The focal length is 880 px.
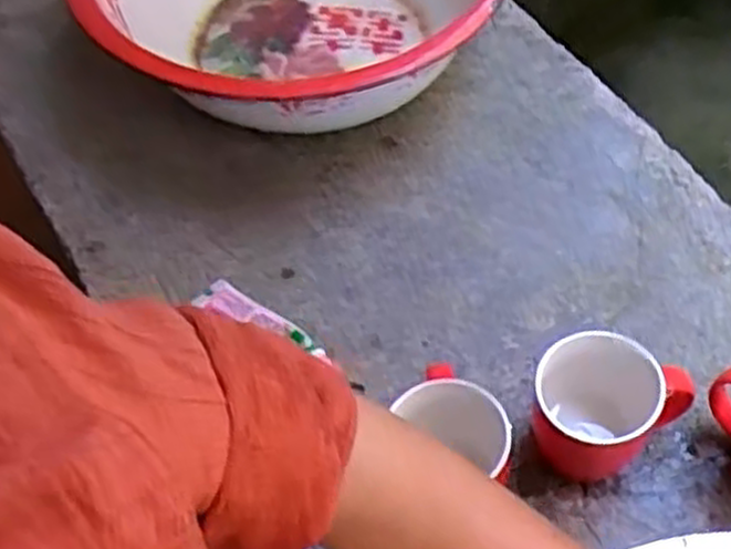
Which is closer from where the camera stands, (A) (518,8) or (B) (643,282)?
(B) (643,282)

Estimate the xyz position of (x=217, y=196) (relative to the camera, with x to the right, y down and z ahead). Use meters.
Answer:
(-0.121, -0.063, 0.773)

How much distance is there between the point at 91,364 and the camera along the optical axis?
11.10 inches

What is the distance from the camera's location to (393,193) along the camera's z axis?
749 mm

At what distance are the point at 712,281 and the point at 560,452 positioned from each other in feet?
0.64

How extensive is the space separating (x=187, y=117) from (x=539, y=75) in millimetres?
318

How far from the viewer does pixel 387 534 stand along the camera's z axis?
0.39m

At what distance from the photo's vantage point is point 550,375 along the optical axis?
22.75 inches

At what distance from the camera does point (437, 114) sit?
31.90 inches

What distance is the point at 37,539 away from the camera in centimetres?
21.4

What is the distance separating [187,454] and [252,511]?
0.05 meters

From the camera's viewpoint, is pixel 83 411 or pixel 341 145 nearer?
pixel 83 411

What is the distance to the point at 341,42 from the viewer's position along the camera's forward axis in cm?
86.7

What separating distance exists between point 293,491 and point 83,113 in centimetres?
58.7

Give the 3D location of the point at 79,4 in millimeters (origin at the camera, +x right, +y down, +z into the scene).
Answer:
(-201, -190, 694)

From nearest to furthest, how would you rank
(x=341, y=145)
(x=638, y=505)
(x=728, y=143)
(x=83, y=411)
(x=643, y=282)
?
(x=83, y=411) < (x=638, y=505) < (x=643, y=282) < (x=341, y=145) < (x=728, y=143)

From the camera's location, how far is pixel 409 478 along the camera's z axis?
379 millimetres

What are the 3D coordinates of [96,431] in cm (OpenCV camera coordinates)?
(-7.0, 4.2, 24.0)

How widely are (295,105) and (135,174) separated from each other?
187mm

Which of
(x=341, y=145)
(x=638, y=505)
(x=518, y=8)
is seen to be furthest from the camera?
(x=518, y=8)

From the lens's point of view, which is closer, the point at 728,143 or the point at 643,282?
the point at 643,282

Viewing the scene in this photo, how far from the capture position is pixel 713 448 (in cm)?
58.5

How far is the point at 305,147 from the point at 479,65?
0.19 m
